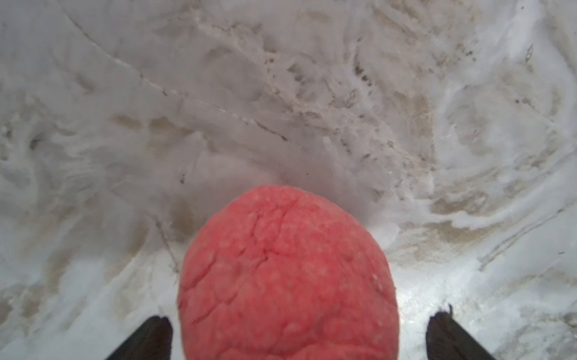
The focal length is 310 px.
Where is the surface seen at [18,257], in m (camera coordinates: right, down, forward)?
(-0.101, 0.026, 0.123)

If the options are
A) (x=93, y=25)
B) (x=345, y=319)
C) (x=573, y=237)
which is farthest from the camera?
(x=573, y=237)

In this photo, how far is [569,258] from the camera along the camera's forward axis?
5.06 inches

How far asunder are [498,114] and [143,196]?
0.451ft

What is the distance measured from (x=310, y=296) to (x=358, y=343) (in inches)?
0.56

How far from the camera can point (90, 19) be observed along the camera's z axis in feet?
0.343

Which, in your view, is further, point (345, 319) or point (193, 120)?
point (193, 120)

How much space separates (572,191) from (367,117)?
0.090 metres

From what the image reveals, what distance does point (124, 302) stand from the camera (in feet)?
0.419

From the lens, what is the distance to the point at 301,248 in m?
0.080

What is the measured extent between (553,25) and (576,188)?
6.1 cm

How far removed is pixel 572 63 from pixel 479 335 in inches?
4.30

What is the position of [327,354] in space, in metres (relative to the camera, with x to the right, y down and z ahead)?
(0.009, 0.036, 0.071)

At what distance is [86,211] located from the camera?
11.9cm

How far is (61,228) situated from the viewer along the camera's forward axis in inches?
4.75

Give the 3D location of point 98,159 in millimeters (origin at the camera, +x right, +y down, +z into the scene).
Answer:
(-69, -7, 115)

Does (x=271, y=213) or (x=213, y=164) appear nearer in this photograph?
(x=271, y=213)

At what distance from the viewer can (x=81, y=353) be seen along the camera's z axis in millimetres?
132

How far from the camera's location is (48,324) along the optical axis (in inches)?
5.08

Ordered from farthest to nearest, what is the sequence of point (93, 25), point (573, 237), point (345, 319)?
point (573, 237), point (93, 25), point (345, 319)

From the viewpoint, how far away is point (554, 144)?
11.8 centimetres

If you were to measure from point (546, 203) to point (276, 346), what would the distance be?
0.399ft
